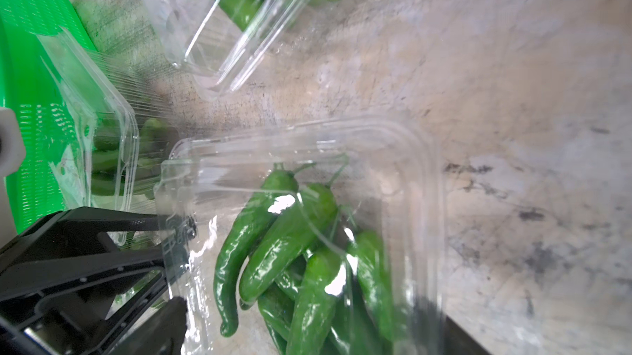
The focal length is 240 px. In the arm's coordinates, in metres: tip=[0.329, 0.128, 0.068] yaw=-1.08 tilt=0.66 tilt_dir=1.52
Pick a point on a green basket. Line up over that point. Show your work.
Green basket: pixel (21, 8)
Going straight down, the gripper lands at: (353, 257)
Gap right in the picture ≈ -0.349 m
Gap up in the picture ≈ 0.196 m
Picture right, in the arm's axes = (cos(yaw), sin(yaw)) = (cos(-1.08), sin(-1.08)) = (0.471, -0.882)
Picture up, in the arm's axes = (-sin(yaw), cos(yaw)) = (0.882, 0.471)
Move = gap right · picture right + gap up · picture up = -0.349 · (0.471, -0.882) + 0.196 · (0.882, 0.471) = (0.008, 0.400) m
Target = tip + move = (0.329, 0.128) + (0.008, 0.400) = (0.337, 0.528) m
Distance to move = √(0.008² + 0.400²) = 0.400 m
Lined up to begin with (within 0.02 m)? 0.400 ≥ 0.02, so no
